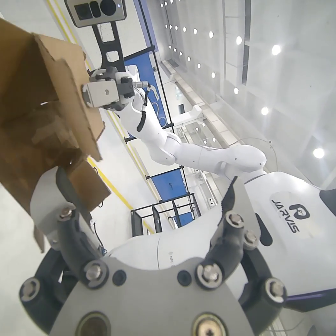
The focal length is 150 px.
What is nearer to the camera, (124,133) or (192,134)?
(124,133)

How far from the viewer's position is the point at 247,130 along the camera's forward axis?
4.990m

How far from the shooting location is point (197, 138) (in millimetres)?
6223

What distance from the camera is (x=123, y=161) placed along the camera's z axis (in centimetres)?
290.8

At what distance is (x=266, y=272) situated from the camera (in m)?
0.069

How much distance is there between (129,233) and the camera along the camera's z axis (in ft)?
7.181

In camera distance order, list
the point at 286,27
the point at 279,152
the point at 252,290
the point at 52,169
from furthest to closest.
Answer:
1. the point at 279,152
2. the point at 286,27
3. the point at 52,169
4. the point at 252,290

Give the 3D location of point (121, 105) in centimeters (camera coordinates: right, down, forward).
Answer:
(-6.1, -8.2, 19.3)

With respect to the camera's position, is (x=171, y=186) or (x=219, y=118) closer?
(x=171, y=186)

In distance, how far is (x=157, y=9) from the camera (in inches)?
204.10

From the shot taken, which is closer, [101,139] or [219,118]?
[101,139]

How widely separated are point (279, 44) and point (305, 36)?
0.560m

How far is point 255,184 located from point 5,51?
1.507 ft

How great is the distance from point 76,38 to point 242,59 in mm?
4202

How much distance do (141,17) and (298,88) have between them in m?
3.349

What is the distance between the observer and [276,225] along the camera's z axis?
0.983 ft

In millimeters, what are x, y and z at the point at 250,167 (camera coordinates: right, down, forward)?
(244, -1, 470)

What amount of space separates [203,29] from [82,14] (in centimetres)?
662.7

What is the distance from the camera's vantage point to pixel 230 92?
511.9cm

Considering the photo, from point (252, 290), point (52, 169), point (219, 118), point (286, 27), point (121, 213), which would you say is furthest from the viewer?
point (219, 118)

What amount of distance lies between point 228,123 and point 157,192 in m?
3.477

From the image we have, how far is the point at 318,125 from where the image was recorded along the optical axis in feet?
10.431

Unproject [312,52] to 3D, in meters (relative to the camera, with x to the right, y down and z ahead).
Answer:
(2.647, -2.110, 2.717)
